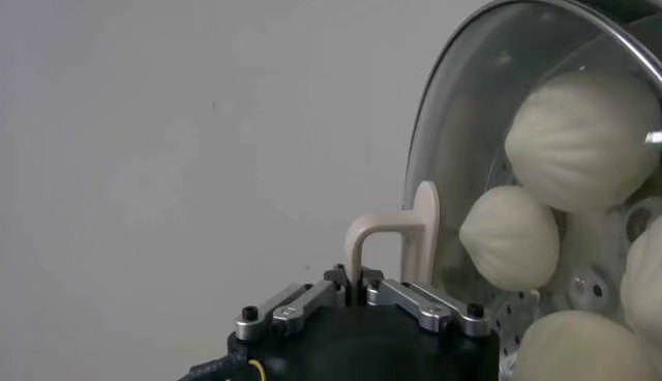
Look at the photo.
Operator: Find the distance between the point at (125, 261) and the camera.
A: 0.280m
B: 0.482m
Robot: B
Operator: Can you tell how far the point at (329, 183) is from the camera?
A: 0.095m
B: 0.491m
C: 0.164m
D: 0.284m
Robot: B
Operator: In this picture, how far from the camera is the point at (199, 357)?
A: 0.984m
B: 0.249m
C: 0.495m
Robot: C
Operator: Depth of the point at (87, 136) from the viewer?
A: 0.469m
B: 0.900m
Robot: A
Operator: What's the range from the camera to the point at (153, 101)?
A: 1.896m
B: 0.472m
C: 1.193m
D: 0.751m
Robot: B
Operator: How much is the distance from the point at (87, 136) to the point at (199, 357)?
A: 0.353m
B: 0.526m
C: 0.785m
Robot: A
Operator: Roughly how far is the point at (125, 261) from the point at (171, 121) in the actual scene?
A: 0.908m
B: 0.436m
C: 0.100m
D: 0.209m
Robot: D
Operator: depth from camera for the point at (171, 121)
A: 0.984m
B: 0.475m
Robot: B
